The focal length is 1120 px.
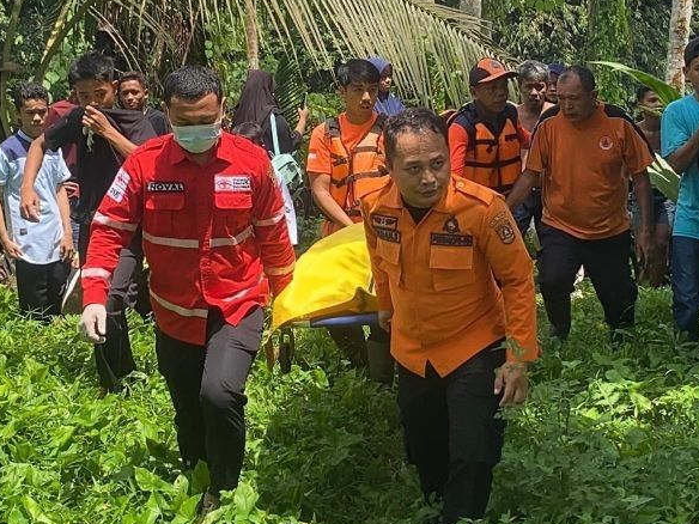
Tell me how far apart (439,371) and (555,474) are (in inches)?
25.5

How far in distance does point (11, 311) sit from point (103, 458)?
3299 mm

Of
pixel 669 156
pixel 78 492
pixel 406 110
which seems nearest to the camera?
pixel 406 110

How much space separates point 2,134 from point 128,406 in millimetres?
4105

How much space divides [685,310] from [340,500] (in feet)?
8.09

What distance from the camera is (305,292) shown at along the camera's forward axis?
4.79 metres

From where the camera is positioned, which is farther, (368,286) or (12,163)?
(12,163)

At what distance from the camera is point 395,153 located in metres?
3.71

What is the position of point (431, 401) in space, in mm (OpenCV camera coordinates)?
(297, 505, 4053)

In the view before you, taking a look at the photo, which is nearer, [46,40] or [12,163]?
[12,163]

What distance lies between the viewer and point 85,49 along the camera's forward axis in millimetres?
10682

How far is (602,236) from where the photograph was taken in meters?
6.12

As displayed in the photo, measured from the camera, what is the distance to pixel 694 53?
5.83 m

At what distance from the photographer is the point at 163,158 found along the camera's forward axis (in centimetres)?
430

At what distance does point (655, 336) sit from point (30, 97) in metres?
4.23

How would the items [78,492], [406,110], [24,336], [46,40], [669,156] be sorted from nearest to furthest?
[406,110]
[78,492]
[669,156]
[24,336]
[46,40]

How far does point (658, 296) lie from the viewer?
7.93 metres

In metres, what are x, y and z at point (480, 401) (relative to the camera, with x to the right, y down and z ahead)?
(0.45, 0.48, 3.82)

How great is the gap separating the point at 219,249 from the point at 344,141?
1963mm

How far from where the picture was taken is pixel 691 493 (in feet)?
13.2

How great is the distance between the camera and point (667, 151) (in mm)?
6024

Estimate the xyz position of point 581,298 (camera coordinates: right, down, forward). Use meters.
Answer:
(1.77, 0.28, 8.53)

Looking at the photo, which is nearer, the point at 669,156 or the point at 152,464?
the point at 152,464
